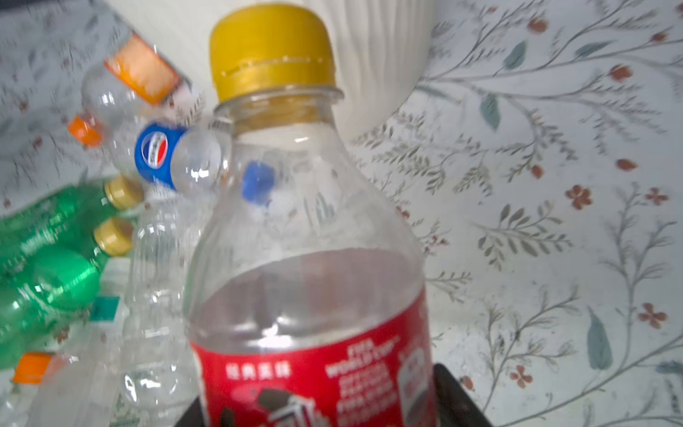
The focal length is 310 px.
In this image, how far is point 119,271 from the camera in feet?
0.819

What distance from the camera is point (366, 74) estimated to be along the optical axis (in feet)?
0.685

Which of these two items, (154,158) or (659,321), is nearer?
(659,321)

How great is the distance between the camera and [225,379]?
58 mm

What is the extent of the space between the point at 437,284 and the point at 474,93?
6.17 inches

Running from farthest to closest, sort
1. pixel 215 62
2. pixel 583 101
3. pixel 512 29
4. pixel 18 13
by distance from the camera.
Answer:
pixel 18 13 → pixel 512 29 → pixel 583 101 → pixel 215 62

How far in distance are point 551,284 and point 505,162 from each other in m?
0.089

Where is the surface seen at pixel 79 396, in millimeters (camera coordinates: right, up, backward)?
(-171, -112, -204)

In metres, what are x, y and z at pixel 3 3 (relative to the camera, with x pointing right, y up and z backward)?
(-0.586, 0.342, -0.517)

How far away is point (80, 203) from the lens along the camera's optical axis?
0.287 meters

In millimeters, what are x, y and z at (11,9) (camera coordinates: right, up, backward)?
(-581, 338, -526)

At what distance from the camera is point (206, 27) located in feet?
0.497

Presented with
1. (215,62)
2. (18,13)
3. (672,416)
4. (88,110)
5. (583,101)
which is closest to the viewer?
(215,62)

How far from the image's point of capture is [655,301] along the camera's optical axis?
20.0cm

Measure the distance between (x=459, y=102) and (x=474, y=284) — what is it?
144 millimetres

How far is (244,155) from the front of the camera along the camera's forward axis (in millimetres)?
72

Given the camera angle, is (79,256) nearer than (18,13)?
Yes

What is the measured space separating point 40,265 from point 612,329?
0.418 m

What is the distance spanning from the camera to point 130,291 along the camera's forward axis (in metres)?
0.219

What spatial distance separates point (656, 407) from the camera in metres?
0.186

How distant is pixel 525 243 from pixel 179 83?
0.373 meters

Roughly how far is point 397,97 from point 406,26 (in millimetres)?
65

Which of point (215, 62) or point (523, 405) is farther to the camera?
point (523, 405)
